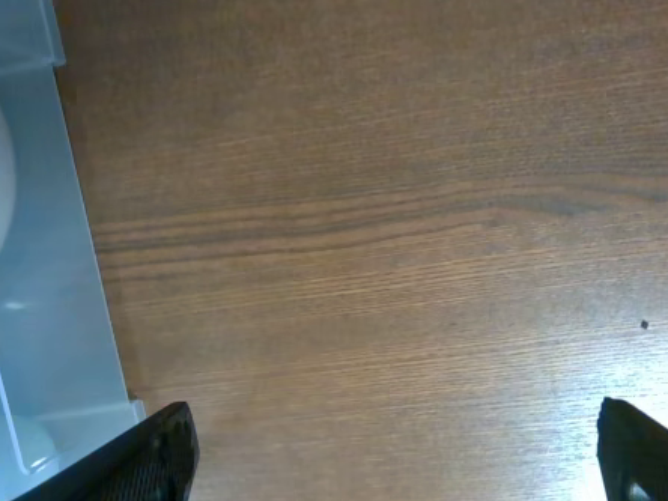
(1) Give me the range from the camera to point (x=509, y=446).
Options: 0.28 m | 0.16 m | 0.86 m | 0.49 m
Solution: 0.28 m
(2) Taking 0.21 m as the threshold, is point (x=399, y=42) beyond it from the camera?
Options: Yes | No
Solution: Yes
(3) Compute the depth of point (x=528, y=110) in camera coordinates.
Options: 0.26 m | 0.55 m
Solution: 0.26 m
(4) Could you work out the distance between point (x=381, y=118) and point (x=528, y=110)?
Options: 0.24 m | 0.14 m | 0.08 m
Solution: 0.08 m
(5) Quick one: depth of point (x=381, y=118)?
Options: 0.27 m | 0.04 m | 0.07 m | 0.14 m
Solution: 0.27 m
(6) Guess how far point (x=24, y=23) is from the lens.
Options: 0.30 m | 0.14 m | 0.03 m | 0.07 m
Solution: 0.30 m
(7) Camera-to-point (x=665, y=250) range?
Options: 0.26 m | 0.53 m
Solution: 0.26 m
(8) How far off is point (x=360, y=185) from whoever took this picture?
Options: 0.17 m | 0.28 m | 0.11 m | 0.45 m
Solution: 0.28 m
